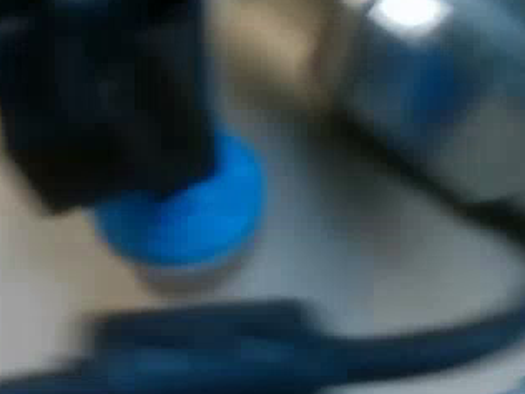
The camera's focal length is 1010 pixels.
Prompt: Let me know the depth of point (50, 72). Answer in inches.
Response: 7.0

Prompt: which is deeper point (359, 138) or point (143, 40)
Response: point (359, 138)

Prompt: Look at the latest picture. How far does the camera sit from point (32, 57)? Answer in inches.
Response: 7.1

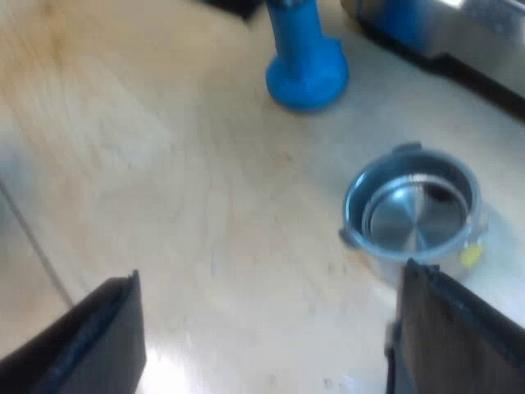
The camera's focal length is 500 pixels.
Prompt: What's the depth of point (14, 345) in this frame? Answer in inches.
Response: 11.0

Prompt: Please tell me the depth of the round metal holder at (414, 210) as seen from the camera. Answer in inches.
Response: 9.7

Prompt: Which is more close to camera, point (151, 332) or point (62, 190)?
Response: point (151, 332)

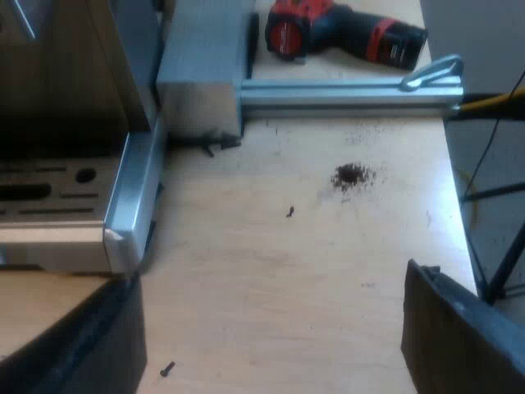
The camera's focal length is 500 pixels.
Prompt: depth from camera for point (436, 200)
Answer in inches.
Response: 19.7

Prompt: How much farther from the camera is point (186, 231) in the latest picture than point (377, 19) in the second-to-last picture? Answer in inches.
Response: 7.7

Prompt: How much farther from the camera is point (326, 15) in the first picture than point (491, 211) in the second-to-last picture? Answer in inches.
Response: 2.6

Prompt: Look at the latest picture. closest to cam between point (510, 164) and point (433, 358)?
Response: point (433, 358)

